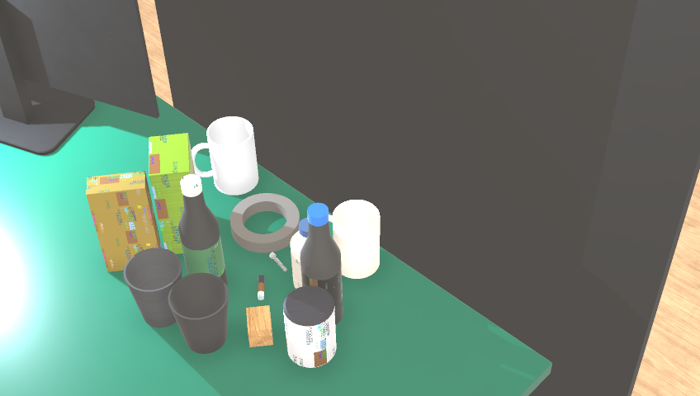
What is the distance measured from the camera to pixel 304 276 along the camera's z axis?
5.070 feet

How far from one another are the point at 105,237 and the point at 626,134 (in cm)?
83.4

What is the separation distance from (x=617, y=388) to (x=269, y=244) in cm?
77.7

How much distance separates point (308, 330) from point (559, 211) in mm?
591

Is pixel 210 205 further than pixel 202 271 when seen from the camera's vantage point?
Yes

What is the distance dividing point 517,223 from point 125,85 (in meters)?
0.758

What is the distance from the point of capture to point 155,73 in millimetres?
3304

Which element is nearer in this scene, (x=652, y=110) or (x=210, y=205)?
(x=652, y=110)

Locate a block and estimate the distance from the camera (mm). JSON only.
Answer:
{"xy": [259, 326], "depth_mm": 1569}

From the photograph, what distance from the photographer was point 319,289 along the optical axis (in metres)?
1.525

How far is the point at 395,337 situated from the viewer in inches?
62.92

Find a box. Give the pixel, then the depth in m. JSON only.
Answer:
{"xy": [167, 185], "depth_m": 1.614}

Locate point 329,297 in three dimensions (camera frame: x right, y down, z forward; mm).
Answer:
(-29, 144, 1515)

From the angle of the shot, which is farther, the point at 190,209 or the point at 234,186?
the point at 234,186

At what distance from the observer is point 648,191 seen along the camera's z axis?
168.1cm

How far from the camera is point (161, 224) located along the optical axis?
5.488 feet

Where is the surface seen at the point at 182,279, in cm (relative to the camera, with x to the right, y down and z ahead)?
(-24.8, 12.1, 155.7)

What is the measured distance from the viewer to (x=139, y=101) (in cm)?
180.8

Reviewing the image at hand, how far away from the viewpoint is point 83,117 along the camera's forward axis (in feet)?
6.438
